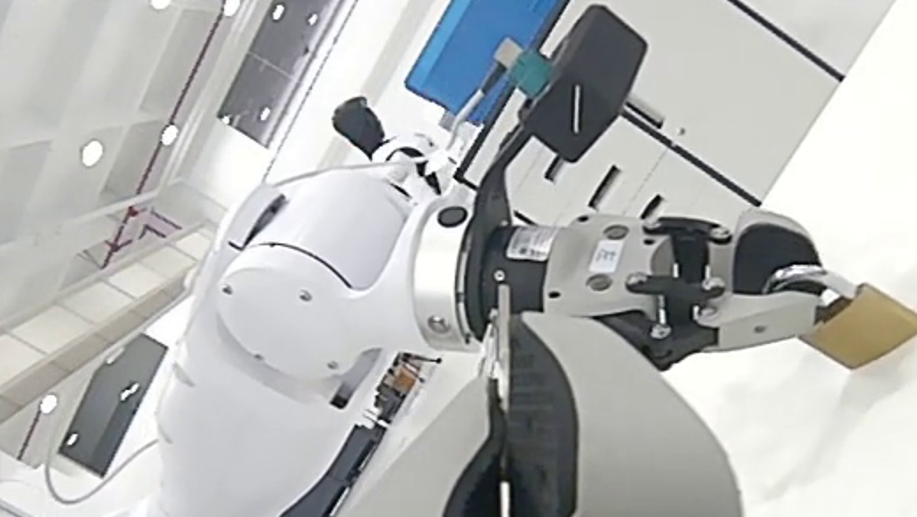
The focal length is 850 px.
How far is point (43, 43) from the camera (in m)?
4.749
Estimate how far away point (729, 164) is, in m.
1.877
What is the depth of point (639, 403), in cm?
10.5
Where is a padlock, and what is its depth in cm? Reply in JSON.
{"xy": [870, 322], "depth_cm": 36.5}
